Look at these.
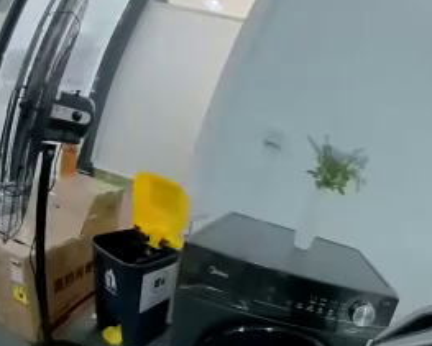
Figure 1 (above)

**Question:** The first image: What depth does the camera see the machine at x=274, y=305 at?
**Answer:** 53.8 cm

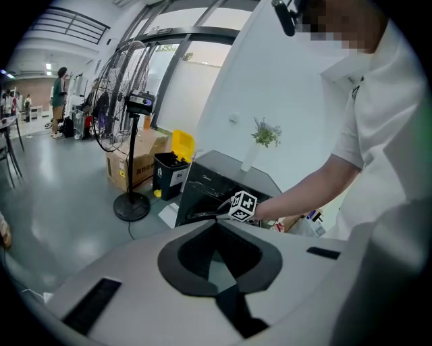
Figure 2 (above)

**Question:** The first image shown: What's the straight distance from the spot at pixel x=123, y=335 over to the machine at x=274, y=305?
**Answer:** 104.2 cm

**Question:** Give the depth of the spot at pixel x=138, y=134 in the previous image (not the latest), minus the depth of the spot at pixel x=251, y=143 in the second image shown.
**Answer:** 72.4 cm

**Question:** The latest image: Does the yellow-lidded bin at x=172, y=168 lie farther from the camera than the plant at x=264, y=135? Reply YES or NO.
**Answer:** YES

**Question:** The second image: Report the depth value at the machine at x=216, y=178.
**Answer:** 51.0 cm

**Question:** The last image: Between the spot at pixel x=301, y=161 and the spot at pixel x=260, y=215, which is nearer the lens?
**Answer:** The spot at pixel x=260, y=215

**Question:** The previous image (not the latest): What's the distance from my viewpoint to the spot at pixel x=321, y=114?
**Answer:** 124.4 cm

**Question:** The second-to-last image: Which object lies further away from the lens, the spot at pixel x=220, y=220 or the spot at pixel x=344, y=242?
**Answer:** The spot at pixel x=344, y=242

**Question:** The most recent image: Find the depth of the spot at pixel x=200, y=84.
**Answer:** 119.2 cm

